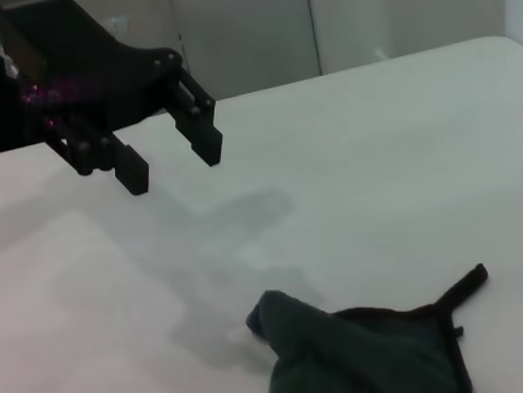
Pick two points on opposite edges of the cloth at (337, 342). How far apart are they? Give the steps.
Actual size: about 11.9 cm
Edge pixels: (258, 336), (458, 352)
Size in the image = sqrt((458 - 258)^2 + (352 - 336)^2) = 201 px
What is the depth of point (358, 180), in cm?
63.1
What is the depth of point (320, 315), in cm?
44.5
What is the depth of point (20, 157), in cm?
73.1
